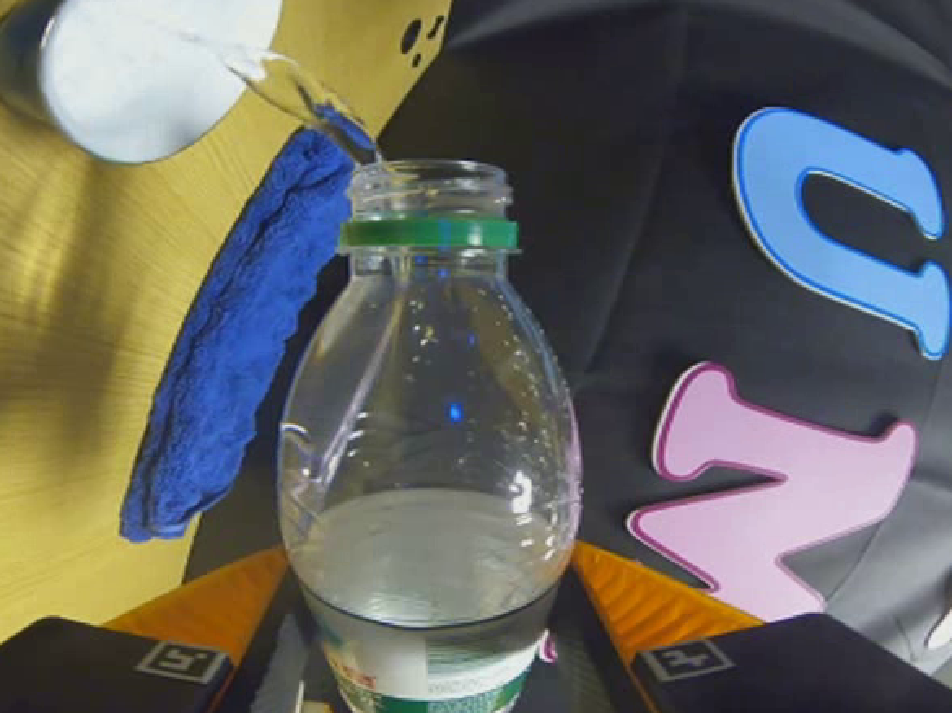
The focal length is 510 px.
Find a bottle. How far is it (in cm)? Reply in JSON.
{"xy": [432, 432], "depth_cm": 9.2}
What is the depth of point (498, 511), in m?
0.093
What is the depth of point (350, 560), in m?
0.096
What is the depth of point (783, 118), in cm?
36.4
